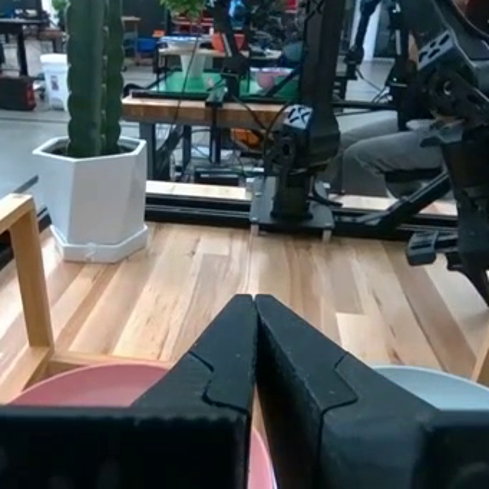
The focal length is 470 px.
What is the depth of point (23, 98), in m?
4.495
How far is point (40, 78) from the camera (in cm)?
461.9
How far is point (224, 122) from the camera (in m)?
1.554
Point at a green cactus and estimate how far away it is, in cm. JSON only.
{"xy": [95, 25], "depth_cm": 51.4}
